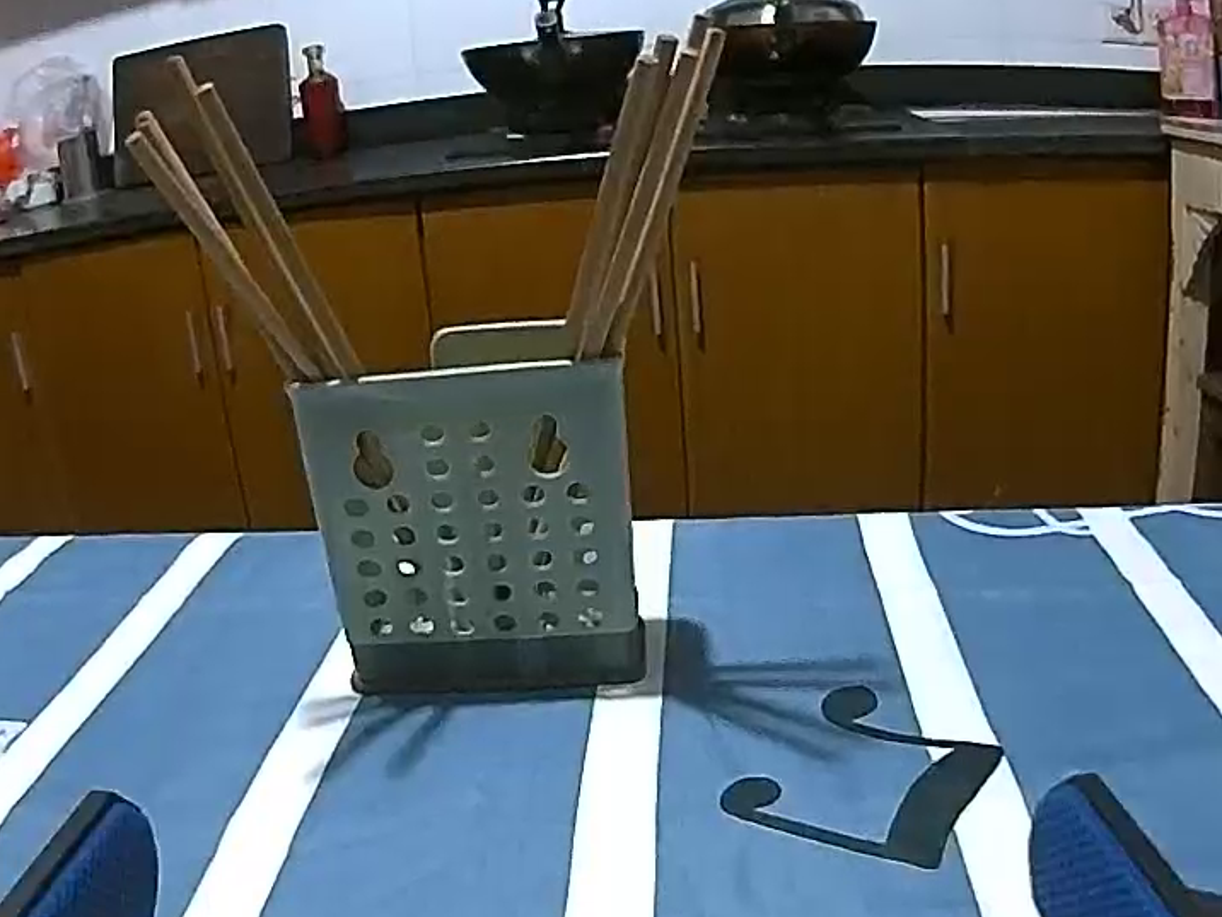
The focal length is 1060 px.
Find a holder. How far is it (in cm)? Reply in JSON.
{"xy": [470, 487], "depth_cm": 41.4}
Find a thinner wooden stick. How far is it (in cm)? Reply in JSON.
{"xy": [582, 294], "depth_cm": 38.4}
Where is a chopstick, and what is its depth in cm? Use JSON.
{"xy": [203, 226], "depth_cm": 37.0}
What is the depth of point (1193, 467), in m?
1.47
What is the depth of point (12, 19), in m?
2.02
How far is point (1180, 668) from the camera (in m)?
0.41
